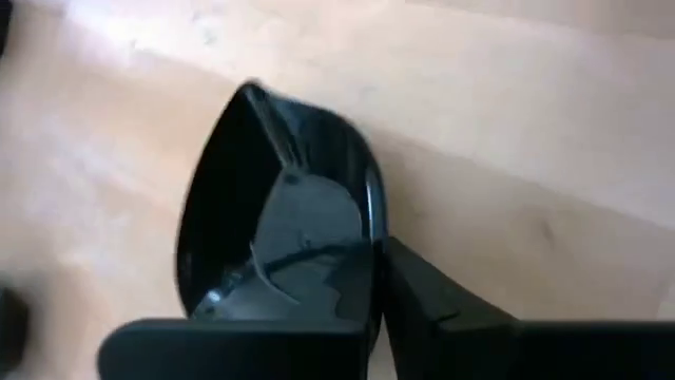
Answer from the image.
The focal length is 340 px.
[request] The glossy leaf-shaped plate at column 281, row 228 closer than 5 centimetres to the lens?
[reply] no
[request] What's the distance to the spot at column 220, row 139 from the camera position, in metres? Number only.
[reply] 0.141
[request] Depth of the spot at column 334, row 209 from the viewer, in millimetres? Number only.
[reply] 119
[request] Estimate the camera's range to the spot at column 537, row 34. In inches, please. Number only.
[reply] 4.0
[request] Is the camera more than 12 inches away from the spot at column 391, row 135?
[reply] no
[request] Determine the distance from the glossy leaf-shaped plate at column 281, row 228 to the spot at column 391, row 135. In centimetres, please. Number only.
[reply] 5.2
